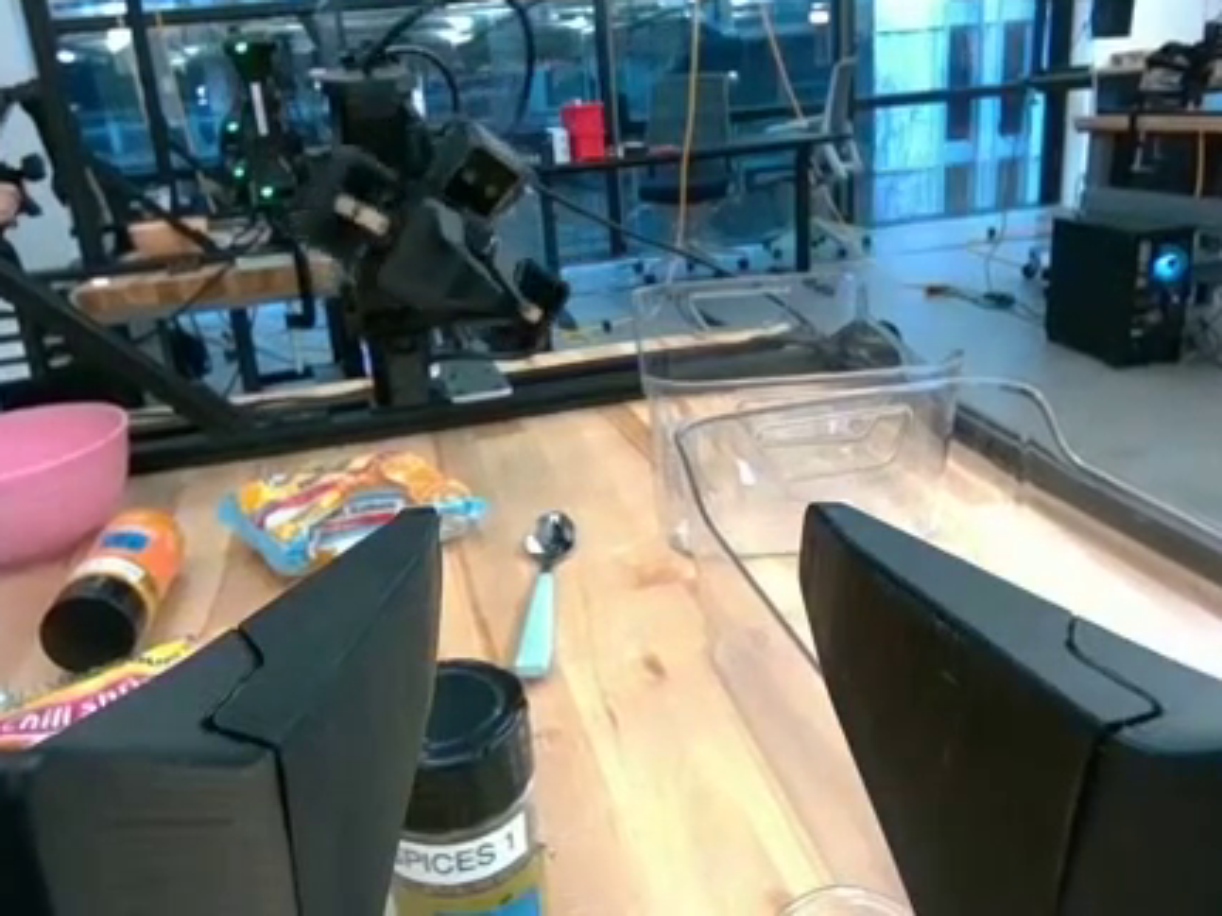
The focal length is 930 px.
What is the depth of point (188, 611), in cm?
50.5
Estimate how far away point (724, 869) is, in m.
0.310
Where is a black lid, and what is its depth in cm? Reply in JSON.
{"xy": [474, 775], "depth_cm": 22.6}
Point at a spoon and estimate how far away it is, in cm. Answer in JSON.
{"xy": [548, 545], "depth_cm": 54.2}
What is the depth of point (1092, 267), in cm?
336.6
